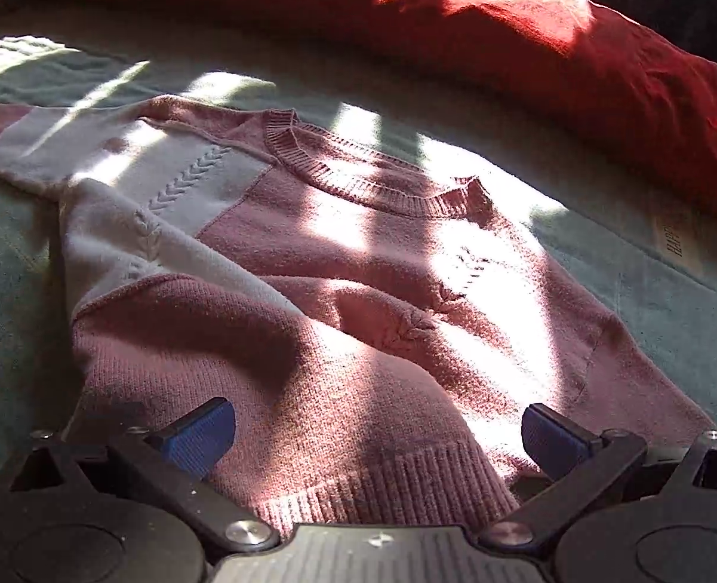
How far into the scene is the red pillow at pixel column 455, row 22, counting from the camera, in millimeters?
478
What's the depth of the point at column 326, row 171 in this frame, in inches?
14.7
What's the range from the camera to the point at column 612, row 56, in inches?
18.7
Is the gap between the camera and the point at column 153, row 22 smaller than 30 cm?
Nope.
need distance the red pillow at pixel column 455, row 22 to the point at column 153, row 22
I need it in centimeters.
48.7
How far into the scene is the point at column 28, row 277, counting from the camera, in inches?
10.7
